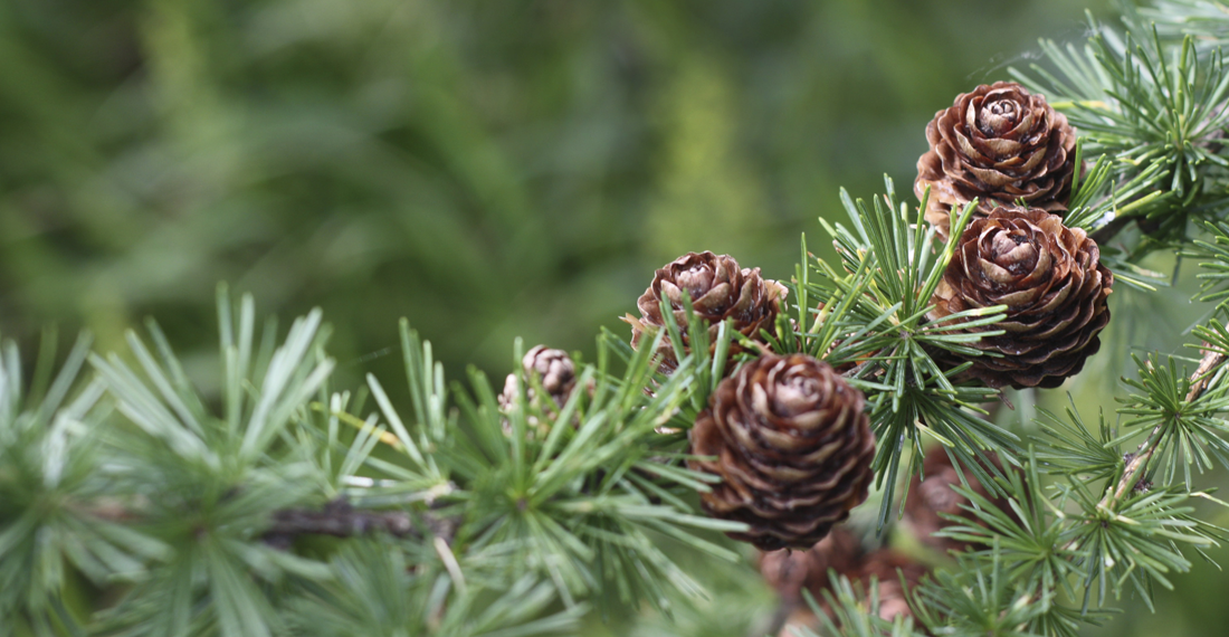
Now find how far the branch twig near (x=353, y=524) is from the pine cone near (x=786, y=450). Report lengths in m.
0.060 m
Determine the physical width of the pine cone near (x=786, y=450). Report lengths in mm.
24 mm
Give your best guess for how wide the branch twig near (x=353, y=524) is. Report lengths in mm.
5 mm
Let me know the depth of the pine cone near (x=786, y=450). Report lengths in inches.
5.5 in
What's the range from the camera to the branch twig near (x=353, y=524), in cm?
14.3 cm
